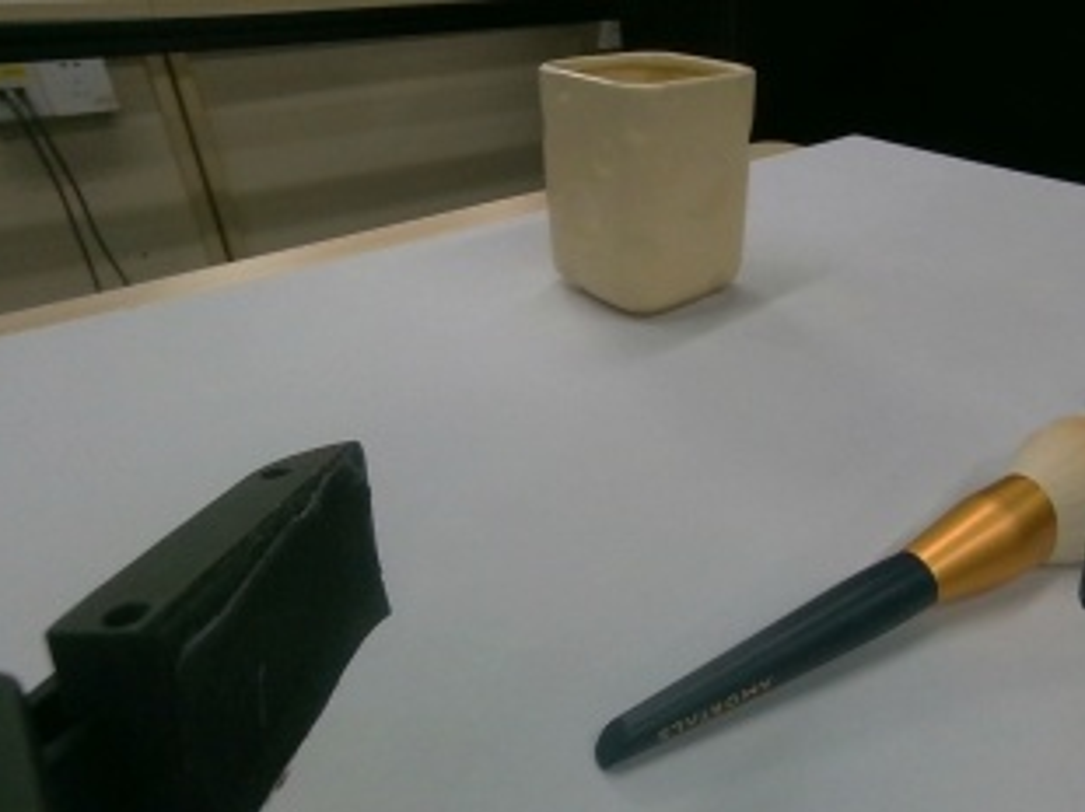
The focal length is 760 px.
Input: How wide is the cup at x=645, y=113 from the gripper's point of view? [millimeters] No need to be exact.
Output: 97 mm
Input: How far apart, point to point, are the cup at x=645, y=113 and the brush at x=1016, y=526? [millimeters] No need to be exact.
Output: 219 mm
